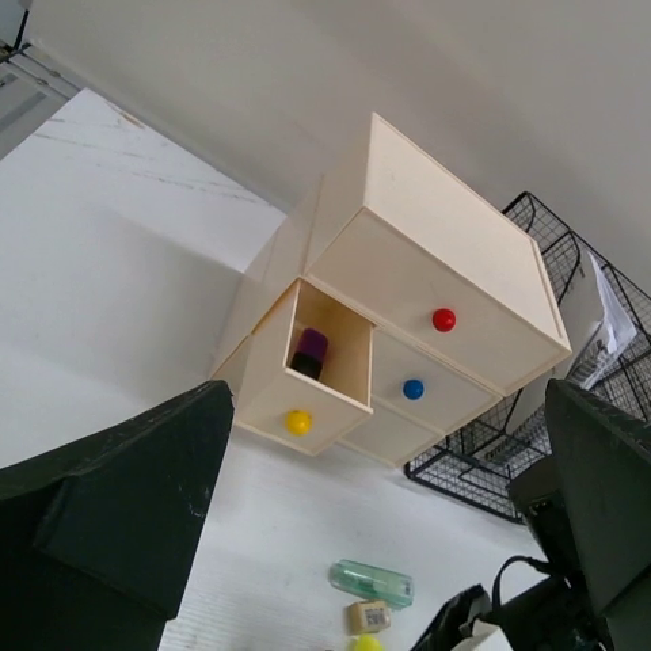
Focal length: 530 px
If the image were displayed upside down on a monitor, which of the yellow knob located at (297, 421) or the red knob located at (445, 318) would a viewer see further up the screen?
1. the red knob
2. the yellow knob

2. the yellow knob

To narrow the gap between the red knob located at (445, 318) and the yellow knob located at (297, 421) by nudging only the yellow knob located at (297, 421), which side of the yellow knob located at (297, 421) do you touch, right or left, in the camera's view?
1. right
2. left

2. left

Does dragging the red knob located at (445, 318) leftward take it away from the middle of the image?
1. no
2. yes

1. no

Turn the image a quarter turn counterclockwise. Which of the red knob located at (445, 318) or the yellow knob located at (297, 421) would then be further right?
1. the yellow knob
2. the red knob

1. the yellow knob

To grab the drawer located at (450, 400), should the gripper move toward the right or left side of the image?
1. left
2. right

2. right

